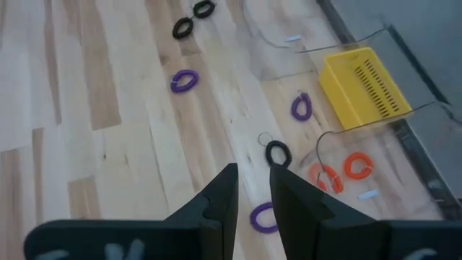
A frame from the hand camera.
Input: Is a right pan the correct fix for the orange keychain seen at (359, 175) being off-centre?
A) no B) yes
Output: B
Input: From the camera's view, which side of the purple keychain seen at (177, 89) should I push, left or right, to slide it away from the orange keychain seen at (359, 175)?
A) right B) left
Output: A
